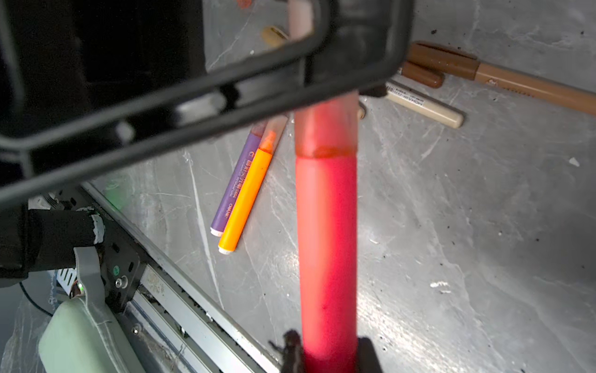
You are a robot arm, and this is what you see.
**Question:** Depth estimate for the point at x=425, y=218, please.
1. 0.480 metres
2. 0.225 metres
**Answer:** 2.

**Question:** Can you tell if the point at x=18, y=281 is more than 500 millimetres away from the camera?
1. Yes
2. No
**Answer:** 2.

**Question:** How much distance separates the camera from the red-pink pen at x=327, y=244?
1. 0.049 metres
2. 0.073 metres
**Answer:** 2.

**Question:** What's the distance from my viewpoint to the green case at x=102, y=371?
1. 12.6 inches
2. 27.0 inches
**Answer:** 1.

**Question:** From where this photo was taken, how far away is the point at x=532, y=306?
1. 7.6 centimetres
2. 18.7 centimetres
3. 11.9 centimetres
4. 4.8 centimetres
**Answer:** 2.

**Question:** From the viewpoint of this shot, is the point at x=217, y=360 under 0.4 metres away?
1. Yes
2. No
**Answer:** 1.

